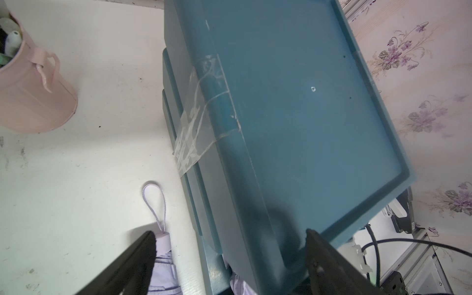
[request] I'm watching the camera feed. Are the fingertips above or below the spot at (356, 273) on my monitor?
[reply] above
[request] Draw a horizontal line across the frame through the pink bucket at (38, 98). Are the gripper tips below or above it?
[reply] below
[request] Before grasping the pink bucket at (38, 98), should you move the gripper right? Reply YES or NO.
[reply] NO
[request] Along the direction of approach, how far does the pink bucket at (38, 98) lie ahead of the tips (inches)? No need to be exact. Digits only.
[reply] 5
